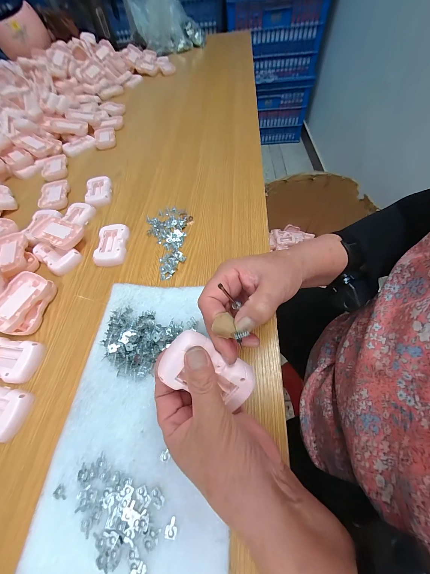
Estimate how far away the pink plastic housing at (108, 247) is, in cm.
39.4
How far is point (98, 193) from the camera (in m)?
0.47
